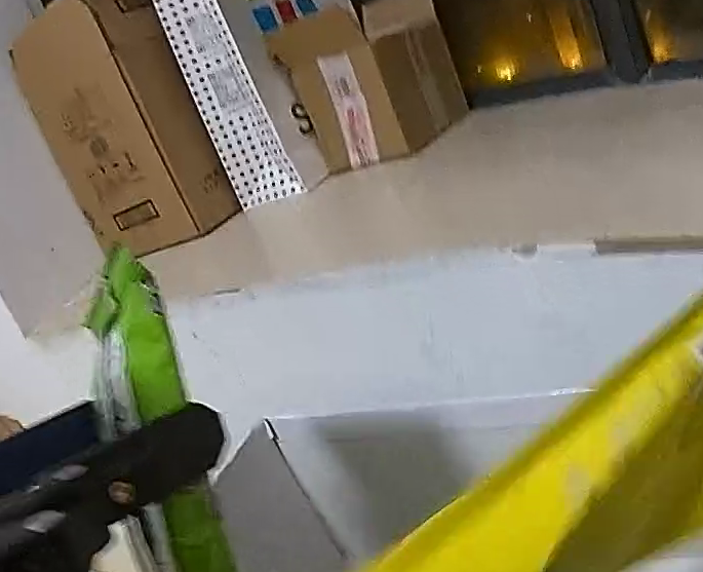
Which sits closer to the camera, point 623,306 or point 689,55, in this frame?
Point 623,306.
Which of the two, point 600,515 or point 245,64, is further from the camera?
Point 245,64.
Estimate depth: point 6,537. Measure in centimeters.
10.2 cm.
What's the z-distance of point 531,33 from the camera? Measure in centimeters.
85.8 cm.
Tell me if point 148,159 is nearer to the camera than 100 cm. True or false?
True.
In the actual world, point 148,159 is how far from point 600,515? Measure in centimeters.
78.5 cm.
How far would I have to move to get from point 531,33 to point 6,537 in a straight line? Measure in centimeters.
92.4 cm.
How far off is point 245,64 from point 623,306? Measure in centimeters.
56.2 cm.
